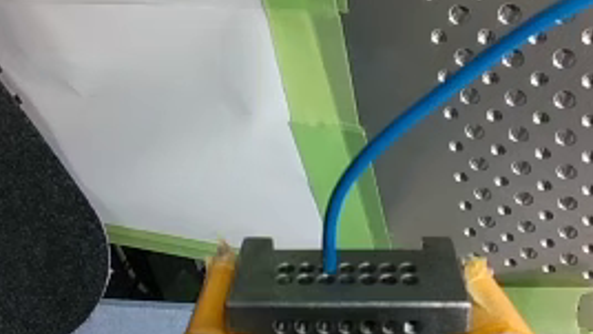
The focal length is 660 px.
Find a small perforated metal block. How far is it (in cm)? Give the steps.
Position in the image: (392, 304)
Edges: (231, 294), (465, 294)
Apparent size = 465 - 231 = 234 px
Physical size ≈ 4.0 cm
Depth = focal length × physical size / apparent size = 660 × 4.0 / 234 = 11.3 cm
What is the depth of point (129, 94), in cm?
40.6
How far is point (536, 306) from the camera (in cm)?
36.7
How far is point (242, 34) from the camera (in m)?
0.328
